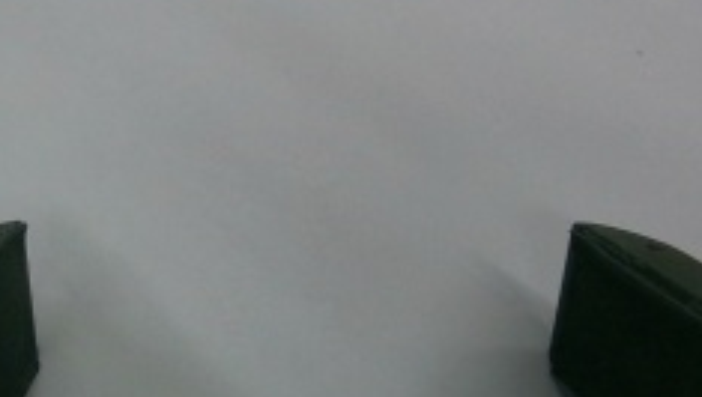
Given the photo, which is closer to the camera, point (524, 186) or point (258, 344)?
point (258, 344)

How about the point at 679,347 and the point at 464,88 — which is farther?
the point at 464,88

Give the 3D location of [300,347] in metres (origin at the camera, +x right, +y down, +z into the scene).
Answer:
(-0.008, 0.023, 0.101)

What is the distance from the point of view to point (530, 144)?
12.8cm

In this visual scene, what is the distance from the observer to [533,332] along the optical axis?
0.356ft

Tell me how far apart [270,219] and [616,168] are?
64mm

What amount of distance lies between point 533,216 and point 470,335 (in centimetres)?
2.6

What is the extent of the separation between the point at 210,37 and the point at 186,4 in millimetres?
11

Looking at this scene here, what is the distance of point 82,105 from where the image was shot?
118 mm

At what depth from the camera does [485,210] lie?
119mm

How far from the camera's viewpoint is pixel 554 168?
0.413 feet

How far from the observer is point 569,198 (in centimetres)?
12.3

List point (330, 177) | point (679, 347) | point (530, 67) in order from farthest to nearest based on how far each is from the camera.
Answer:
point (530, 67) → point (330, 177) → point (679, 347)

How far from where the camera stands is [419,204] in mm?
118

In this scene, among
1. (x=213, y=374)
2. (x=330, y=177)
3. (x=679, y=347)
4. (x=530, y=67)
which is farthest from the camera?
(x=530, y=67)

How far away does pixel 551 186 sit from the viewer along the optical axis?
0.406ft

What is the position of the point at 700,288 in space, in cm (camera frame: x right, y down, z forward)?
(3.6, 1.0, 7.6)

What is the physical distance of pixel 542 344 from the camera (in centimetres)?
10.8

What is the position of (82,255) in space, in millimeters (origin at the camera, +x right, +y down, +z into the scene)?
(-45, 9, 103)

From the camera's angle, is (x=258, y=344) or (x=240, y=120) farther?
(x=240, y=120)

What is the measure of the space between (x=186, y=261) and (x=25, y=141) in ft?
0.129

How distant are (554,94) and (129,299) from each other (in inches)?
3.53

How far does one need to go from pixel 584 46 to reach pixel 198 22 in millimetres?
79
